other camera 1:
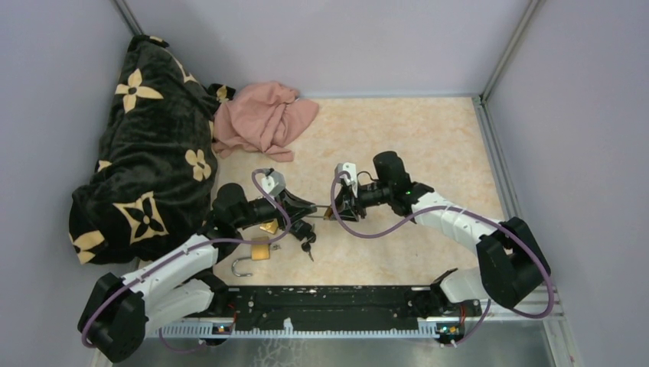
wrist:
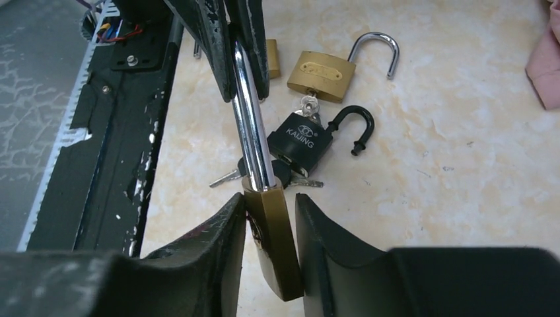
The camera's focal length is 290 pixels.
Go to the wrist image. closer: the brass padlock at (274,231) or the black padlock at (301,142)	the brass padlock
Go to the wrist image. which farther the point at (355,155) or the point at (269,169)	the point at (355,155)
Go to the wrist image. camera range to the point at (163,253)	7.5 cm
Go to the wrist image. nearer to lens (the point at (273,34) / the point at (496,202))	the point at (496,202)
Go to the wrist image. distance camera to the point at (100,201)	31.0 cm
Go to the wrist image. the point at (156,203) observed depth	30.5 cm
